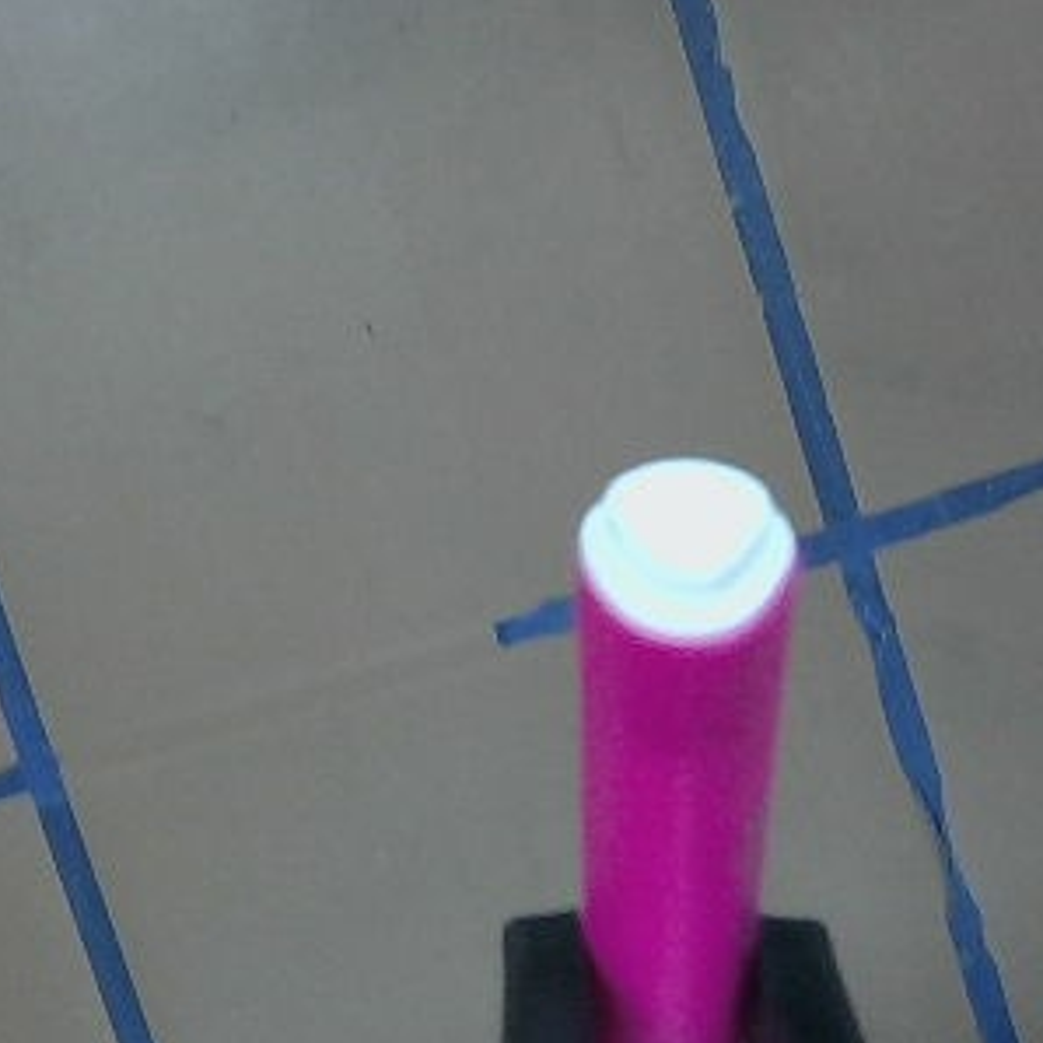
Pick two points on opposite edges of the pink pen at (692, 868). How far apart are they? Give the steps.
True size ≈ 1.4 cm
Edges: (586, 868), (761, 868)
Size in pixels = 761 - 586 = 175 px
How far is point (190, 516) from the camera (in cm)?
45.2
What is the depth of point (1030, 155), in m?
0.430
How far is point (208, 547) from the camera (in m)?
0.453
